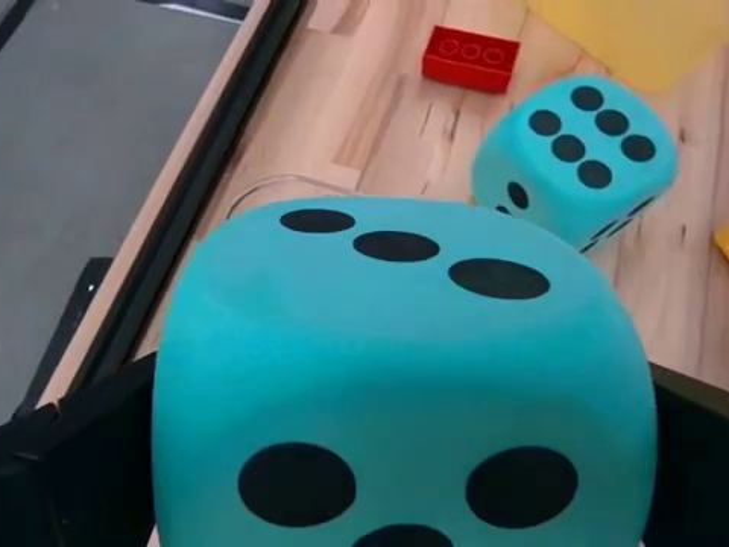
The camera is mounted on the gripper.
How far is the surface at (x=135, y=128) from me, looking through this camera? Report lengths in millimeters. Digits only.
1442

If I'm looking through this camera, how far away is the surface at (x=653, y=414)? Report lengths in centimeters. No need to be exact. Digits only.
8

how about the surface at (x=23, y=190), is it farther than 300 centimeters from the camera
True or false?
false

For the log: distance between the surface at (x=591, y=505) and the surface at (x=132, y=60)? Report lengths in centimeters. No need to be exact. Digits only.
180

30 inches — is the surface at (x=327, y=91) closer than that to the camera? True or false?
true

